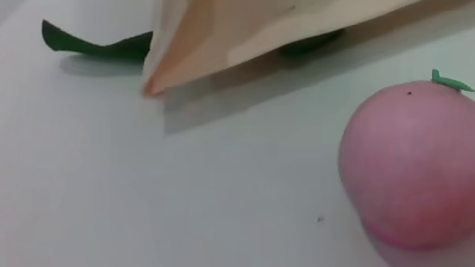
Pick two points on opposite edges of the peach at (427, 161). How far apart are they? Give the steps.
Real span ≈ 6.2 cm
Endpoints: (388, 87), (466, 236)
Span in pixels = √((466 − 388)² + (236 − 87)²) = 168 px
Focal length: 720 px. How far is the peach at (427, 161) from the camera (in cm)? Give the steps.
Distance = focal length × real span ÷ span in pixels = 720 × 6.2 ÷ 168 = 26.6 cm
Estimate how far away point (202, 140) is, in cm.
36.5
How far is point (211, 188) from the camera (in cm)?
34.1
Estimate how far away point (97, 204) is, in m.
0.355
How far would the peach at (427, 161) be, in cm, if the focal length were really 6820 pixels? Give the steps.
Distance = focal length × real span ÷ span in pixels = 6820 × 6.2 ÷ 168 = 251.7 cm
